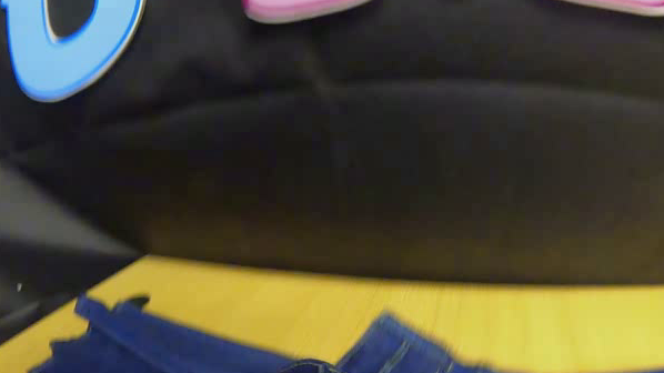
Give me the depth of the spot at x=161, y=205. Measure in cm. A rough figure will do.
Looks like 43cm.
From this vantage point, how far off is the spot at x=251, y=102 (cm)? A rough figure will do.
It's roughly 33cm from the lens.
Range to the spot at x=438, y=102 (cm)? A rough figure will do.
I'd say 28cm.
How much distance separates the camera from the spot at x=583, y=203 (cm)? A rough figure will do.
Looks like 28cm.
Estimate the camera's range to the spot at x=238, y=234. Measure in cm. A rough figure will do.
About 43cm.
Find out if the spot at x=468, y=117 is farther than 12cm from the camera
yes
